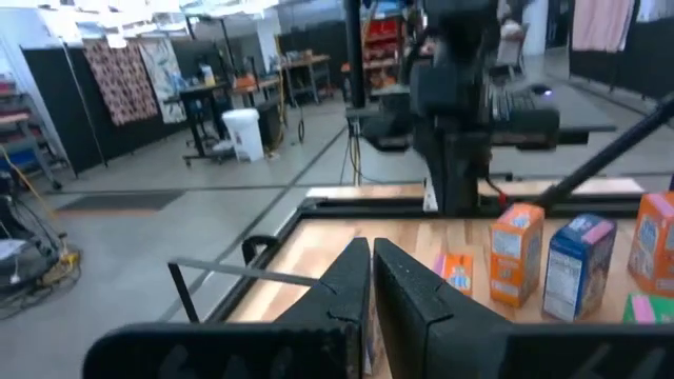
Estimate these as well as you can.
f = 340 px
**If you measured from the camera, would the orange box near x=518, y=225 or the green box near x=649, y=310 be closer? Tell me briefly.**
The green box.

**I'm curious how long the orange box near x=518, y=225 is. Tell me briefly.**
Probably 0.139 m.

